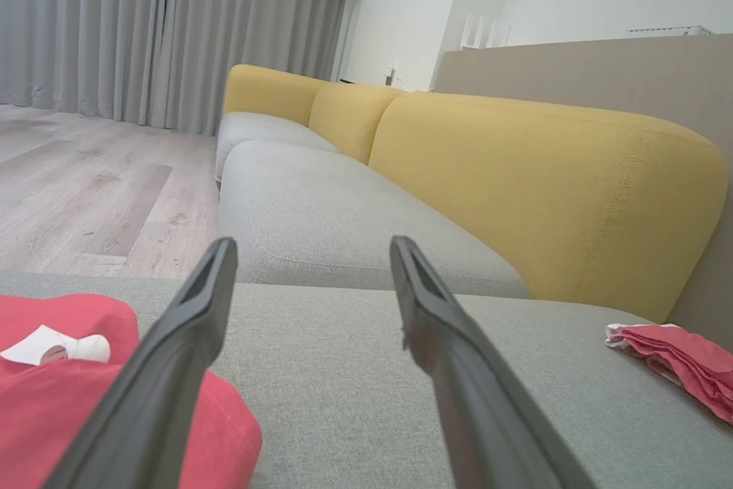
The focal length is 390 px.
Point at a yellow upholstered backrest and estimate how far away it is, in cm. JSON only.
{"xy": [586, 187], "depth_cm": 71.4}
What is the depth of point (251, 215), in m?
0.759
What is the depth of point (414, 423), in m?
0.268
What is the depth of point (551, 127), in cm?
82.9
